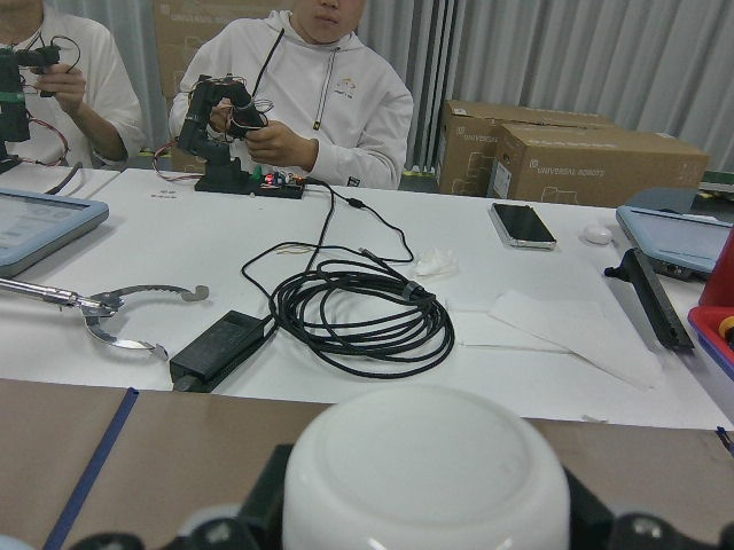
Less than 7 metres between the lens and the spot at (640, 89)? (Y/N)
Y
How far from the spot at (643, 16) is the spot at (369, 308)? Give it in m.
3.02
Work out how far the spot at (90, 144) is from the camera's viewpoint. Give it in m.
1.27
Give the depth of the spot at (369, 308) relative to the camera. Give it in m.
0.68
distance camera the spot at (216, 447)
Give it in m.
0.39
